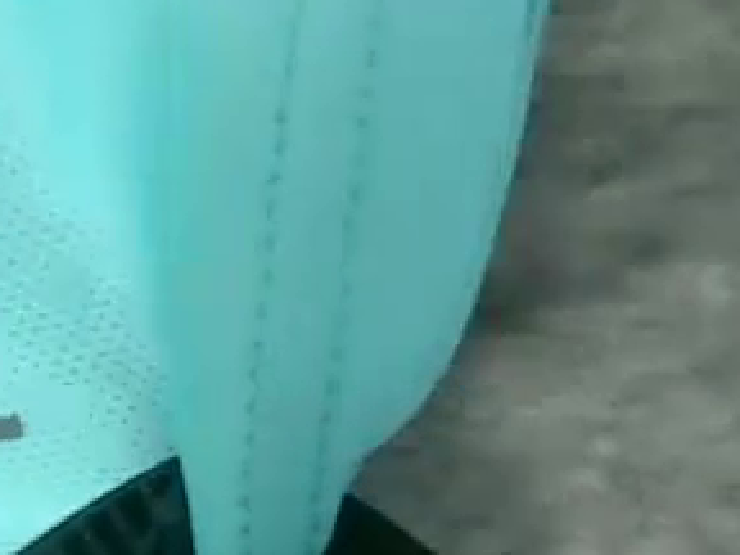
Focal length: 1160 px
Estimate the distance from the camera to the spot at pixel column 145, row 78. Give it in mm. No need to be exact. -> 114
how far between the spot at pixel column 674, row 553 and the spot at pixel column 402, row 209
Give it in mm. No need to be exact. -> 60
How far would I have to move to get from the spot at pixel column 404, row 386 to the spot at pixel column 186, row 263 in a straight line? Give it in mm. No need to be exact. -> 27
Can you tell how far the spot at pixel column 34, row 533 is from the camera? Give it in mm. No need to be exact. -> 132
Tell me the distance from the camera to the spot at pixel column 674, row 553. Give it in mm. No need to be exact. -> 144
